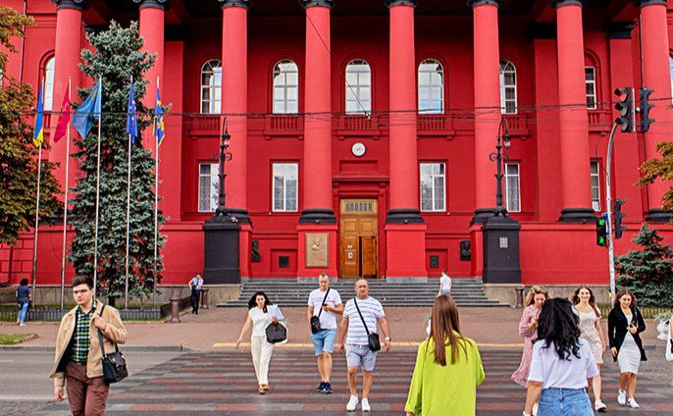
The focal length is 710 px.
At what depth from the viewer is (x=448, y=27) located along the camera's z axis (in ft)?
117

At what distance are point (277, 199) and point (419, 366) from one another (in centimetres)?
3028

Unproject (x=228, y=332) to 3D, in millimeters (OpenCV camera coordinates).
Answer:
(-3183, 3635, 20891)

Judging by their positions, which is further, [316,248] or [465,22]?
[465,22]

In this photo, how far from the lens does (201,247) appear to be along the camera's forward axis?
102 ft

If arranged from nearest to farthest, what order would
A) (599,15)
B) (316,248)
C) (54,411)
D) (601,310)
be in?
(54,411) → (601,310) → (316,248) → (599,15)

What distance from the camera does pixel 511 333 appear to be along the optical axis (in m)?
20.8

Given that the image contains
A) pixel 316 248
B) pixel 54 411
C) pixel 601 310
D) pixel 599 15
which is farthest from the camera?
pixel 599 15

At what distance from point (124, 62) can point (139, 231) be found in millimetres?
6274

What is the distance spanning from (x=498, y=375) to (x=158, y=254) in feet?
52.1

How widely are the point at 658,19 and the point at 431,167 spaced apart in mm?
12293

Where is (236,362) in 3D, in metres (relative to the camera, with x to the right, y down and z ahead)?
(-2.14, 3.32, 15.31)

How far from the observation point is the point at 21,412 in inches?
388

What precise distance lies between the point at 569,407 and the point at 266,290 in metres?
24.3

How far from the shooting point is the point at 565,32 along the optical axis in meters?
31.1

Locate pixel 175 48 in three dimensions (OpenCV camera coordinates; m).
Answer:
(-8.11, -8.02, 35.41)

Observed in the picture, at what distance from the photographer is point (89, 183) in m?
26.0

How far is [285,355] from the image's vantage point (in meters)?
16.7

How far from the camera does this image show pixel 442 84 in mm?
35871

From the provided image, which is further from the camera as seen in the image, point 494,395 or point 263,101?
point 263,101

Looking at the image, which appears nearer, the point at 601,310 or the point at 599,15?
the point at 601,310

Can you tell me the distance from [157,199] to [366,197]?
1199 centimetres

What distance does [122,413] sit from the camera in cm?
968
